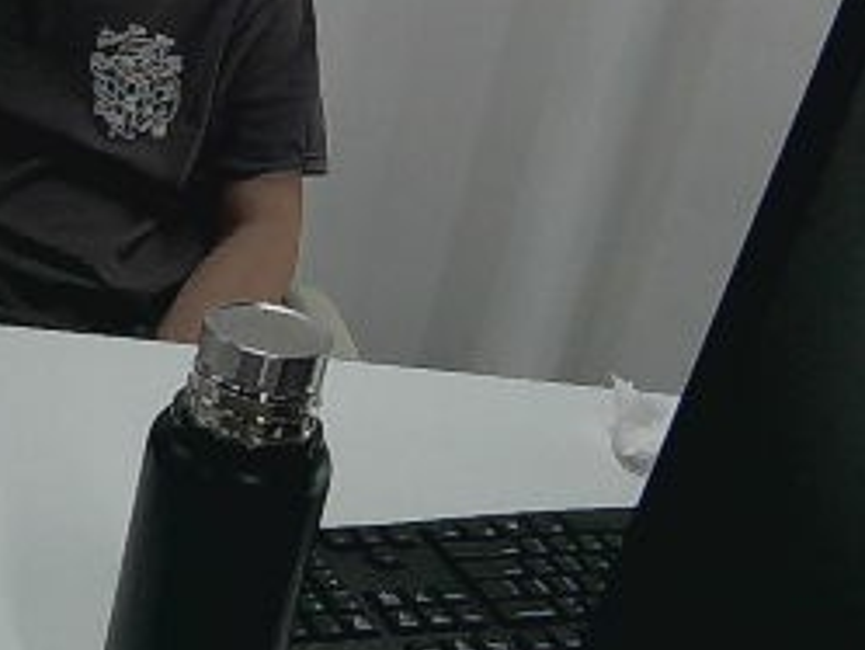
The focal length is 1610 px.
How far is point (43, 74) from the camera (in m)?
1.386
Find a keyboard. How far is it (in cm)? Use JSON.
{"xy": [460, 610], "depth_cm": 81.9}
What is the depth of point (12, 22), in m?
1.387
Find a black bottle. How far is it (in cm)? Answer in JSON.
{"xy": [237, 467], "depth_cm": 57.7}
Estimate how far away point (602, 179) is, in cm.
212.5
